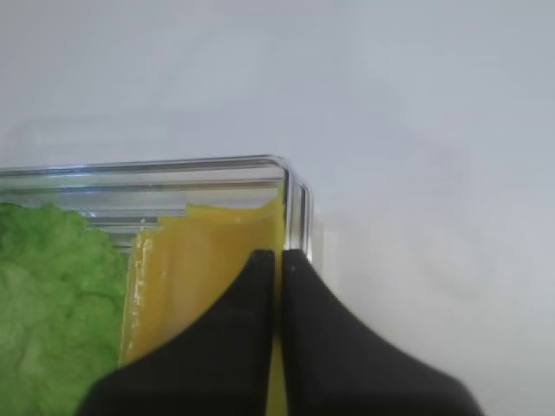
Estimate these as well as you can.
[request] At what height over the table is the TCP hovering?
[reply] 8.5cm
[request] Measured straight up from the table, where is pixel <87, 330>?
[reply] 3.0cm
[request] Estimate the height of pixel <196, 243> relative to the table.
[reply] 3.6cm
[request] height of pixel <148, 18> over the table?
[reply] 0.0cm
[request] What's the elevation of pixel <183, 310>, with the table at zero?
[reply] 3.5cm
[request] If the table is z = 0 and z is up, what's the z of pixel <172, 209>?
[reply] 2.9cm
